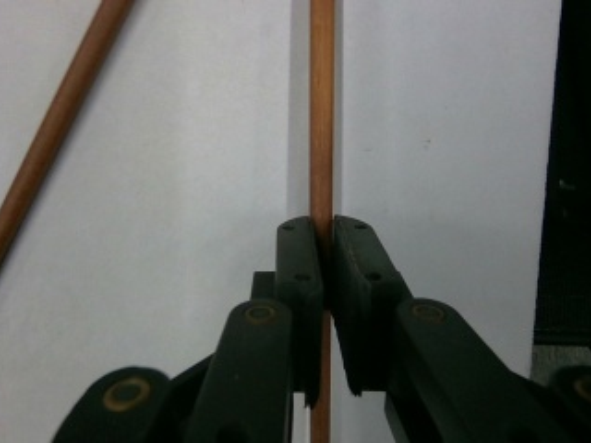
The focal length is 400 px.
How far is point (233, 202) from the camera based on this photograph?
0.12m

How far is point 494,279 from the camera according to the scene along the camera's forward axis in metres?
0.12

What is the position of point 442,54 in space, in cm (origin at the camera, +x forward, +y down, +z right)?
(11.4, -4.8, 4.2)

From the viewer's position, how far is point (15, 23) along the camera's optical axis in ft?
0.37

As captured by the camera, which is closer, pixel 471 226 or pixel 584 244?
pixel 471 226

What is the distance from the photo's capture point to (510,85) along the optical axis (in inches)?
4.52

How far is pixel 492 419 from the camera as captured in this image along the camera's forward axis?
4.7cm

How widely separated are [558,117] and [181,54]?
168 millimetres

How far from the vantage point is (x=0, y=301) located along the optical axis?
0.12 metres

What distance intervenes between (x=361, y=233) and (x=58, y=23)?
0.10 meters

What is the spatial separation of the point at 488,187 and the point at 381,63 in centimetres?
4.7

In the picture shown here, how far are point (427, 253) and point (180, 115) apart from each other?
0.08 meters

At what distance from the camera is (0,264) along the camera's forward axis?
11.9 cm

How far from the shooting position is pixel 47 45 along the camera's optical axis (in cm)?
11.4

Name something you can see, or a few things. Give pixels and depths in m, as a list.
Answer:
- wooden chopstick (322,111): 0.095 m

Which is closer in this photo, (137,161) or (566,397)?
(566,397)

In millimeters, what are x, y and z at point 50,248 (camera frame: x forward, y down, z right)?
(119, 8, -73)

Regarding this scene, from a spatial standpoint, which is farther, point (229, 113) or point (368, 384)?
point (229, 113)
